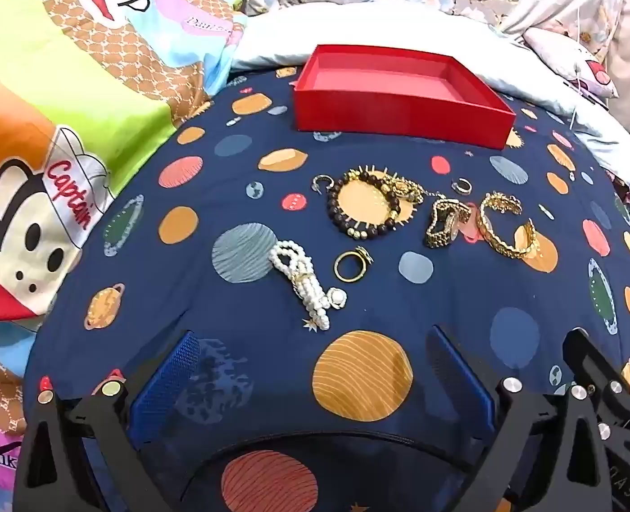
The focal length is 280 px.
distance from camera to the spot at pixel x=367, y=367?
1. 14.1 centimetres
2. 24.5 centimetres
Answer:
1.
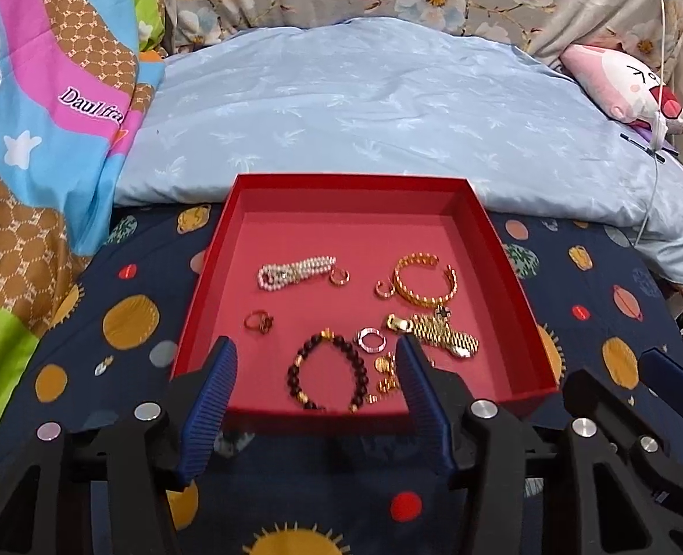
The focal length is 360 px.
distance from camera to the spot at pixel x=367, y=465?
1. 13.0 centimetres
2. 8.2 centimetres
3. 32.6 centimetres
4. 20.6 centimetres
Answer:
4.
